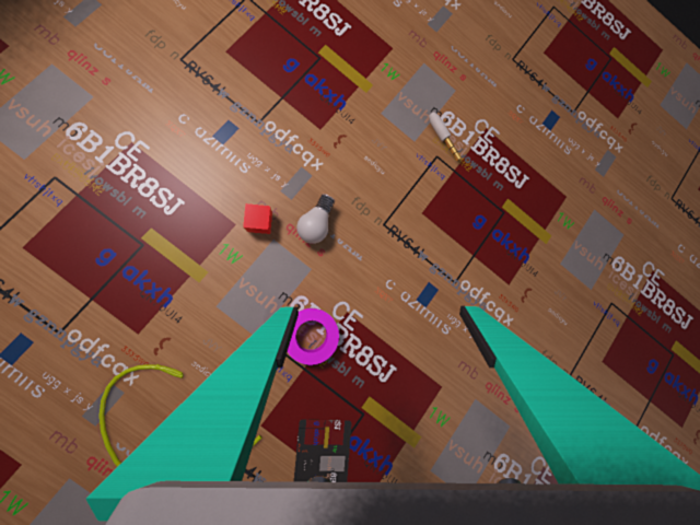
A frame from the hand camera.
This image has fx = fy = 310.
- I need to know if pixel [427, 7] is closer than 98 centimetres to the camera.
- Yep.
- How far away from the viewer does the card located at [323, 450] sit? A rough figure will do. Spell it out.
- Thirty-two centimetres.
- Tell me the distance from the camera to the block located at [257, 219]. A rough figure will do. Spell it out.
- Thirty-one centimetres.
